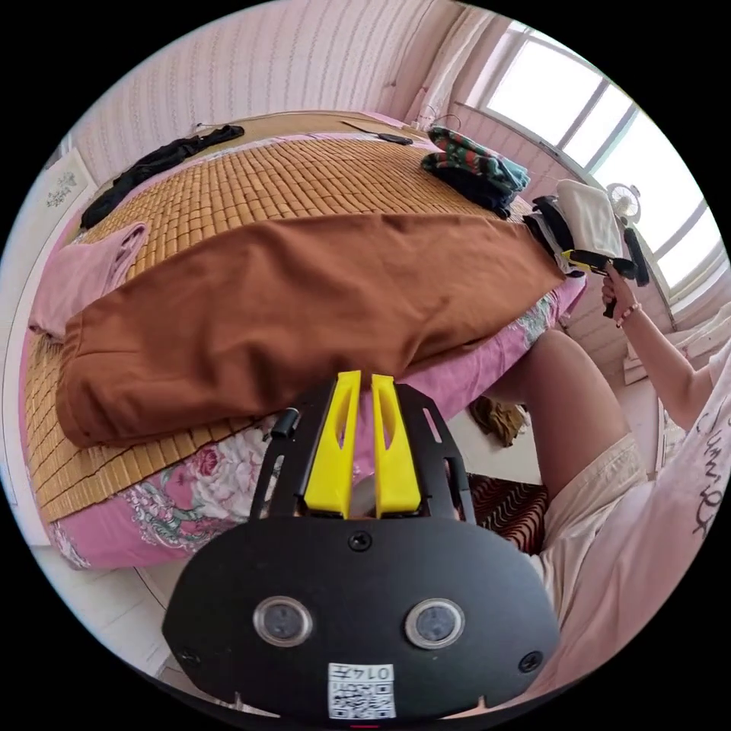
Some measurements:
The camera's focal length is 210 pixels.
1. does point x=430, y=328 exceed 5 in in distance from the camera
yep
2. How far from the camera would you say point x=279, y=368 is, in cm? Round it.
20 cm
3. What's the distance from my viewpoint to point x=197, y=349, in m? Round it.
0.18 m
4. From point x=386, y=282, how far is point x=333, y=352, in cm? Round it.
13 cm
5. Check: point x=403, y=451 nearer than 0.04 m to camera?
nope
